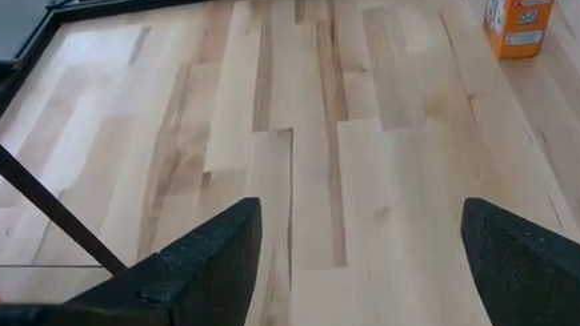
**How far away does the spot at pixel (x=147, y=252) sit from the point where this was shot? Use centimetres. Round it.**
38cm

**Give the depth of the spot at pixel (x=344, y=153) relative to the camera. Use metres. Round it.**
0.40m

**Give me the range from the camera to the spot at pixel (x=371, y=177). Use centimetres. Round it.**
38cm

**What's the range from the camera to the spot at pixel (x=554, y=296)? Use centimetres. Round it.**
7cm

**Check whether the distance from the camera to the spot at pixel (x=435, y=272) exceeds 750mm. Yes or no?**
No

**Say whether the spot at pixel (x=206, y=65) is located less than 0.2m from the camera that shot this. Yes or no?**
No

